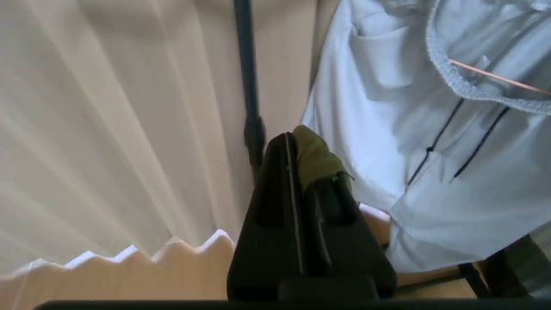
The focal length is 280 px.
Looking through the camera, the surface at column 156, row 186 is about nine hundred eighteen millimetres away.
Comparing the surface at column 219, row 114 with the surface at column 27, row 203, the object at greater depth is the surface at column 27, row 203.
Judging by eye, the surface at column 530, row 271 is eight hundred seventy-two millimetres from the camera.
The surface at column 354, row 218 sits ninety-one millimetres from the camera.
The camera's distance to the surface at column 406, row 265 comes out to eight hundred ten millimetres.
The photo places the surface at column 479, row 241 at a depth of five hundred forty-three millimetres.
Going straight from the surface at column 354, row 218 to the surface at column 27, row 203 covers one thousand one hundred six millimetres.
